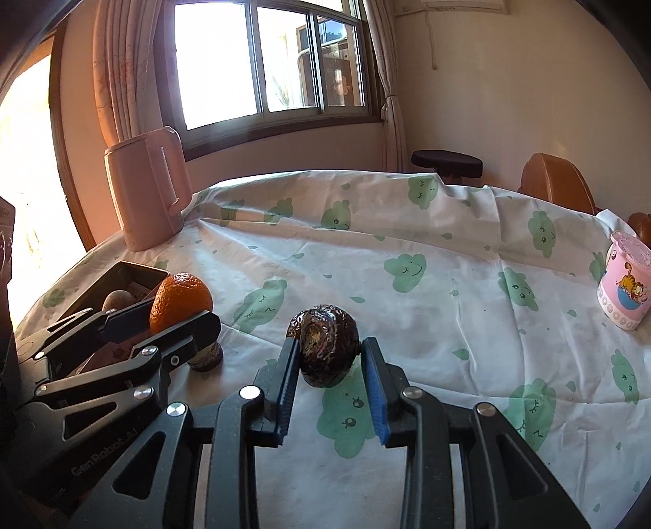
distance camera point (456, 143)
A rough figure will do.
The depth is 1813 mm.
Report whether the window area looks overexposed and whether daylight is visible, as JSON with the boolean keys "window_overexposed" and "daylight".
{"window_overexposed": true, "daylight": true}
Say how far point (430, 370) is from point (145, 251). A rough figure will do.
About 484 mm.
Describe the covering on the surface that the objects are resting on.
A white tablecloth with green cartoon shapes
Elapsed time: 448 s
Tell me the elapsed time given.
The elapsed time is 448 s.
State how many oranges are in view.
One orange
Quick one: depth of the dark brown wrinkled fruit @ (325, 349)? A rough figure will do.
It's 104 mm away.
